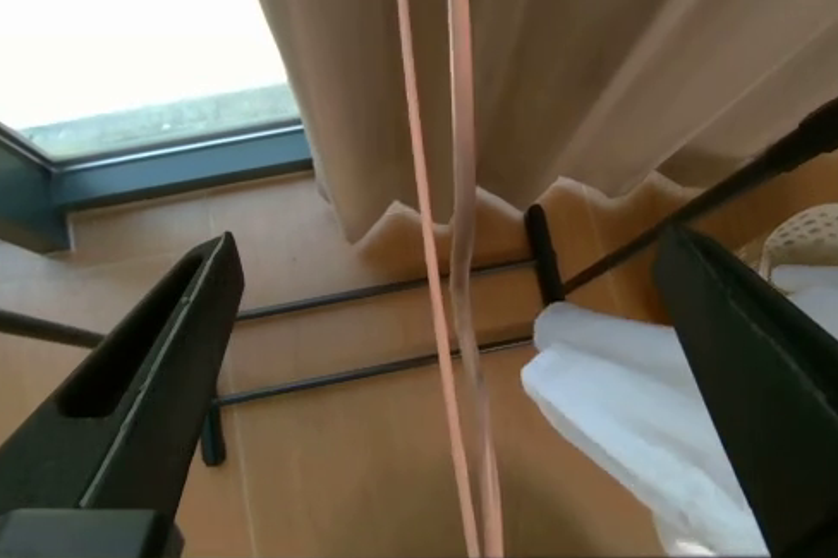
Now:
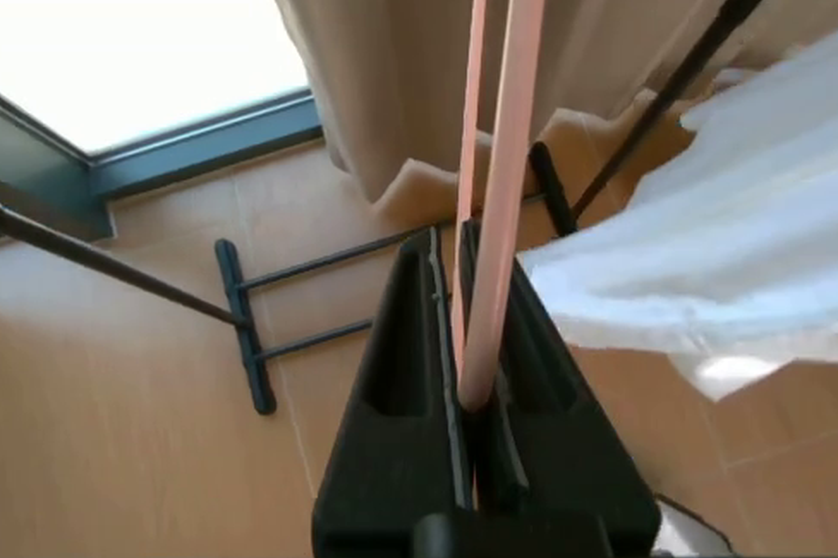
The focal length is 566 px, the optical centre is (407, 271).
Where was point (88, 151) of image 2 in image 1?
[52, 156]
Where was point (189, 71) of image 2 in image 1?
[174, 87]
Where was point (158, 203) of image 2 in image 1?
[125, 219]
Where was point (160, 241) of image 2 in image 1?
[121, 260]
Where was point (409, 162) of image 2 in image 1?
[395, 204]
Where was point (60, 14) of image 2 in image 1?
[34, 15]
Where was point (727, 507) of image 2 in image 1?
out of view
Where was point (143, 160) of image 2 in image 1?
[114, 172]
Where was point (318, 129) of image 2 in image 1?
[308, 162]
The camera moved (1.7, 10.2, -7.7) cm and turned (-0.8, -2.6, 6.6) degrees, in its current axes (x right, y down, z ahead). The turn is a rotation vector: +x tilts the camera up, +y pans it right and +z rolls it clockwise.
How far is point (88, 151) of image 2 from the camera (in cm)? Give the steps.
In image 1: (52, 156)
Lens distortion: small
Corrected for the turn = (52, 156) rotated by (0.8, 2.6, -6.6) degrees = (75, 190)
Parallax in y = 190 - 151 = 39 px
Pixels from centre = 190 - 271 = -81 px
Depth = (focal length * move down - pixels from centre * move ahead) / parallax = (566 * 10.2 - (-81) * (-7.7)) / 39 = (5773.2 - 623.7) / 39 = 5149.5 / 39 = 132.0 cm
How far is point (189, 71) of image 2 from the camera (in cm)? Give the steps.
In image 1: (174, 87)
Lens distortion: small
Corrected for the turn = (174, 87) rotated by (0.8, 2.6, -6.6) degrees = (183, 108)
Parallax in y = 108 - 71 = 37 px
Pixels from centre = 108 - 271 = -163 px
Depth = (focal length * move down - pixels from centre * move ahead) / parallax = (566 * 10.2 - (-163) * (-7.7)) / 37 = (5773.2 - 1255.1) / 37 = 4518.1 / 37 = 122.1 cm
